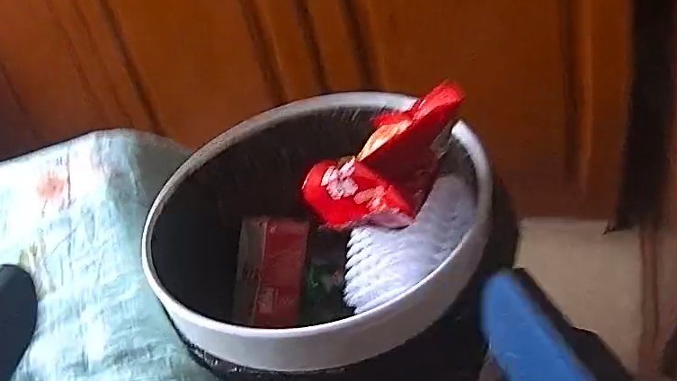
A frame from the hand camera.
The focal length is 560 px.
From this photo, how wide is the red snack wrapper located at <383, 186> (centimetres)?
3.8 cm

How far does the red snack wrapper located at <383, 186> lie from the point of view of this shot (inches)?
9.1 in

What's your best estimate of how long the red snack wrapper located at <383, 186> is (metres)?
0.080 m

